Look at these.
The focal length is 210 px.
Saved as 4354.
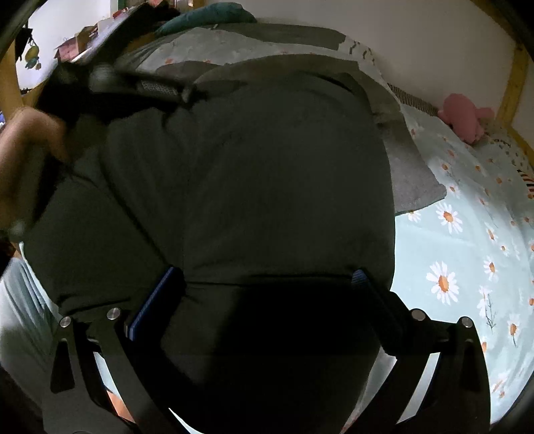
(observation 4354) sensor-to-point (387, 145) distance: 31.5 cm
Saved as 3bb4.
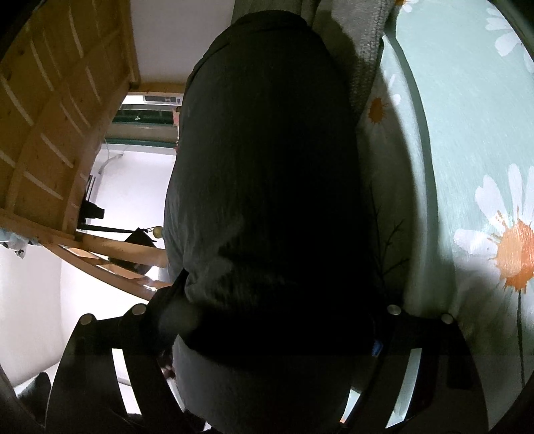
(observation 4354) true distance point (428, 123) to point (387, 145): 60.2 cm
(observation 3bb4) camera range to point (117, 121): 161.0 cm
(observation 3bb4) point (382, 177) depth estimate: 9.9 cm
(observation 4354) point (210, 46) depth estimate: 54.9 cm
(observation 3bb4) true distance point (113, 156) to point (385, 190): 291.7 cm
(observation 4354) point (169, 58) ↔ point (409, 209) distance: 80.4 cm
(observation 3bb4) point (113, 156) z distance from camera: 200.4 cm
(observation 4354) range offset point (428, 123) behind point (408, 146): 27.5 cm
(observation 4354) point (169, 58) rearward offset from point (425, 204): 24.5 cm
